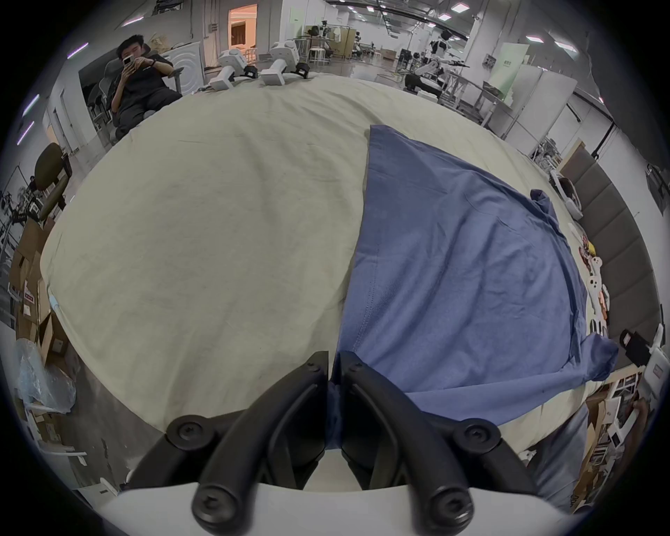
[INFO] camera-to-point (303,200) distance (centimetres): 21
[INFO] point (445,311) z-depth (centimetres): 16
[INFO] point (240,386) ↔ point (254,278) distance (centimetres): 9
[INFO] shallower of point (212,293) and point (295,99): point (212,293)
[INFO] point (240,386) z distance from camera (centimetres): 12
[INFO] camera depth of point (325,185) (centimetres): 22
[INFO] point (445,311) / point (325,185) distance (centimetres): 19
[INFO] 3D dist point (212,293) to point (303,200) (centimetres): 13
